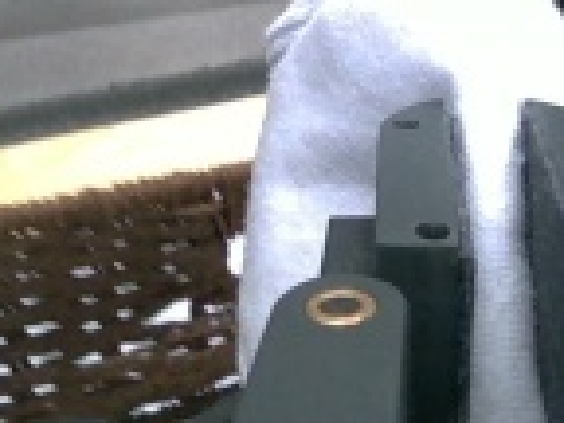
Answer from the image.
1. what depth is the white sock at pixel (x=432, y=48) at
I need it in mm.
About 120 millimetres from the camera.
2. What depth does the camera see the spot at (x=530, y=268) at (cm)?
About 9.6 centimetres.
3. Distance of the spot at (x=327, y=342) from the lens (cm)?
About 6.7 centimetres from the camera.
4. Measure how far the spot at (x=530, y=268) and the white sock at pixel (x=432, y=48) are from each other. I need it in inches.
Estimated: 1.5 inches.
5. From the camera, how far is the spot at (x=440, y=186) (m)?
Its depth is about 0.087 metres.
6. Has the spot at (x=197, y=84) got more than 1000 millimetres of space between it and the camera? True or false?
True
